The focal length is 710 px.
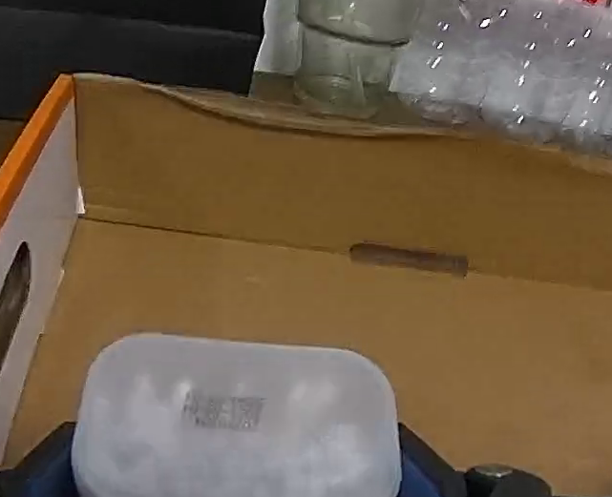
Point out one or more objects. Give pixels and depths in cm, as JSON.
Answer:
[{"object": "open orange cardboard box", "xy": [430, 352], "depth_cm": 29.1}]

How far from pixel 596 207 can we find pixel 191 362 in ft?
0.859

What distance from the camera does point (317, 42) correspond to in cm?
45.2

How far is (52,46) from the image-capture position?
36.3cm

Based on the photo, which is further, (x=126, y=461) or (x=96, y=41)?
(x=96, y=41)

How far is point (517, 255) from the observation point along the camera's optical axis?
343 millimetres

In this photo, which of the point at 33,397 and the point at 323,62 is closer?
the point at 33,397

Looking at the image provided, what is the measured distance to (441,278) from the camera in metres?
0.332

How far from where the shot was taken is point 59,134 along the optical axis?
0.259 meters

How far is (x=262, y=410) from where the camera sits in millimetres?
129

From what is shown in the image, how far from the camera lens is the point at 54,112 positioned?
25.1 cm

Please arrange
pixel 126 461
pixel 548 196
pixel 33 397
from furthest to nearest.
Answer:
pixel 548 196 → pixel 33 397 → pixel 126 461

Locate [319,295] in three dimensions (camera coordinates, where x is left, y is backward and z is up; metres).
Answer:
(-0.006, -0.305, -0.020)

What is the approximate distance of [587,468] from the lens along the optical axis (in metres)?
0.255

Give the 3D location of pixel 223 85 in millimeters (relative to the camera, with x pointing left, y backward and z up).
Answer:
(45, -391, 92)

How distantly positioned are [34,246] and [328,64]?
273 millimetres

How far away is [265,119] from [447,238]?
0.106 meters

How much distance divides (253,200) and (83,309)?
87mm
